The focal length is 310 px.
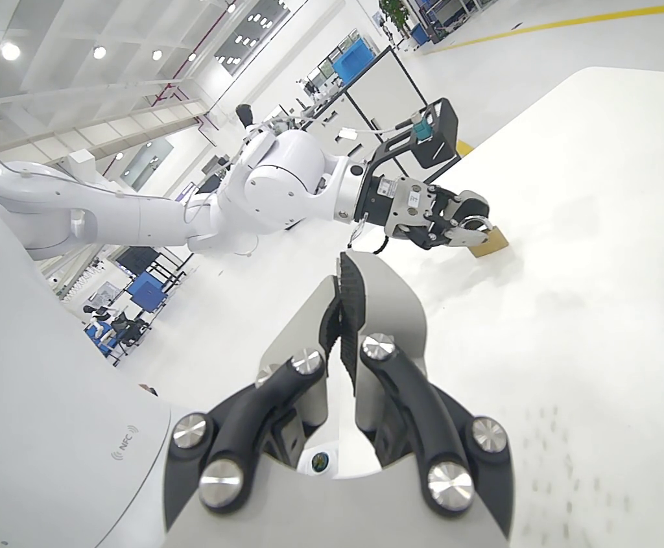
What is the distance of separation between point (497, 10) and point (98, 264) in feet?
24.374

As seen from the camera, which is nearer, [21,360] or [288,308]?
[21,360]

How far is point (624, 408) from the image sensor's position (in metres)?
0.205

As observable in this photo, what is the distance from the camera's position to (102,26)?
11.530ft

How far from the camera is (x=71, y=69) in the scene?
363.3 cm

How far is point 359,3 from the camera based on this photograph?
532.0 cm

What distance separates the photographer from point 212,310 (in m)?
4.151

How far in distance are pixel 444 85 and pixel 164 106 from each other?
4816 mm

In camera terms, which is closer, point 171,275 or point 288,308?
point 288,308

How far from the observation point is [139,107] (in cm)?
531.7

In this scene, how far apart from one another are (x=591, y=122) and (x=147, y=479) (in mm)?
736

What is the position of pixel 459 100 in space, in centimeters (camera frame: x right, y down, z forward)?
(127.9, -172.9, 305.1)

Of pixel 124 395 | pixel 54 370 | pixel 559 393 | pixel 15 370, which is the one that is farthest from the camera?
pixel 124 395

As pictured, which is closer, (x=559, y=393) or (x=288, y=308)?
(x=559, y=393)

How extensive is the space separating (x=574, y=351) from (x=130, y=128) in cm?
649.9

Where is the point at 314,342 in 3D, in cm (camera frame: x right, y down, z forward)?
(-0.5, 2.1, 9.6)

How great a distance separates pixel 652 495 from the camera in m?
0.165

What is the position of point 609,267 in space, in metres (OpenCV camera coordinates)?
(0.256, -0.006, 0.279)

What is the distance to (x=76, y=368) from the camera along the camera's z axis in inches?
12.94

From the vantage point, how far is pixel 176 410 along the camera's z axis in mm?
415

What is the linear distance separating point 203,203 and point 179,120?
622.2 cm

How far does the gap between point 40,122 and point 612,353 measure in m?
5.900

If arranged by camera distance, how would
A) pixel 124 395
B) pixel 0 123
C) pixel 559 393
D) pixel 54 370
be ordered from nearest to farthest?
pixel 559 393, pixel 54 370, pixel 124 395, pixel 0 123
